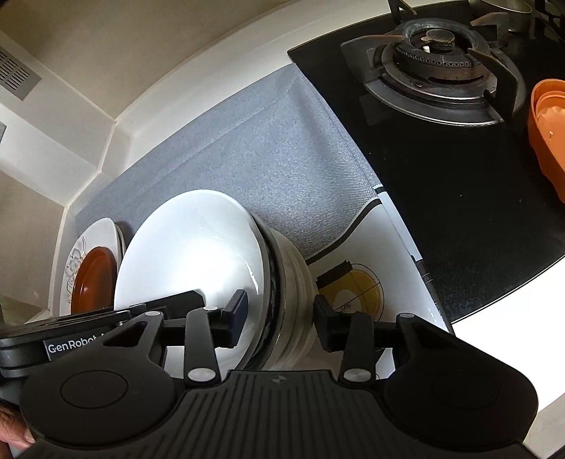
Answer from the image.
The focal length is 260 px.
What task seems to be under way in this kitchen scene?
Stacking or moving dishes
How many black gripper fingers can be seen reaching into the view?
Two
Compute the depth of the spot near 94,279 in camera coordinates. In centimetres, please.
roughly 31.9 centimetres
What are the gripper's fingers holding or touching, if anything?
A stack of white dishes
